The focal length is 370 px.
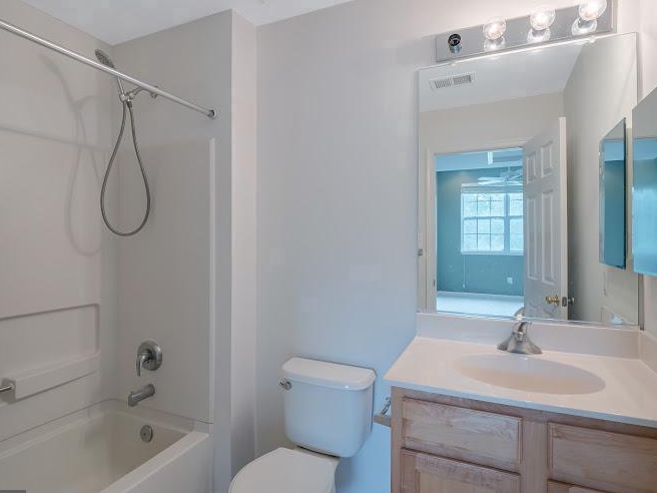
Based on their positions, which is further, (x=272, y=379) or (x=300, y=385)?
(x=272, y=379)

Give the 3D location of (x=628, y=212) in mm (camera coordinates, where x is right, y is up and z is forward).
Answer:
(1081, 124, 1383)

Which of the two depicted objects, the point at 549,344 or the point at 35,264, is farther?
the point at 35,264

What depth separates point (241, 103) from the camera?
193 cm

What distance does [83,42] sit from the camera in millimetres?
2027

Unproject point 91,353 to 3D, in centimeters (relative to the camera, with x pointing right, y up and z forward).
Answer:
(-134, -60, 210)

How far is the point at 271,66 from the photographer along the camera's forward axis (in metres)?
2.00

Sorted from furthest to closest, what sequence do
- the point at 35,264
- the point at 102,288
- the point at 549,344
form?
the point at 102,288
the point at 35,264
the point at 549,344

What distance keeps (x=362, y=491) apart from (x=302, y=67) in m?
2.14

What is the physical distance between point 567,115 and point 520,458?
126 centimetres

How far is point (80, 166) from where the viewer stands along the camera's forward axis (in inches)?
79.7

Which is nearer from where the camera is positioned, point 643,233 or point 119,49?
point 643,233

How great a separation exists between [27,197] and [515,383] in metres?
2.32

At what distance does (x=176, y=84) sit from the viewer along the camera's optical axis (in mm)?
2014

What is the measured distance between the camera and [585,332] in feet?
4.91

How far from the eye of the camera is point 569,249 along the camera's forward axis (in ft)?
5.03

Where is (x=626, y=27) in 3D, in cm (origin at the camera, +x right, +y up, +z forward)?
(112, 82, 141)

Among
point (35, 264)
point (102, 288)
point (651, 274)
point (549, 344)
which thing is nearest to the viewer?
point (651, 274)

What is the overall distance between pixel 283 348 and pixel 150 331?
0.76 metres

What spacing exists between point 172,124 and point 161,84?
10.3 inches

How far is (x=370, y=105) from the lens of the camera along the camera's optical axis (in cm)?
178

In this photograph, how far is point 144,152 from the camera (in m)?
2.07

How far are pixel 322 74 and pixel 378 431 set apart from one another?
177 cm
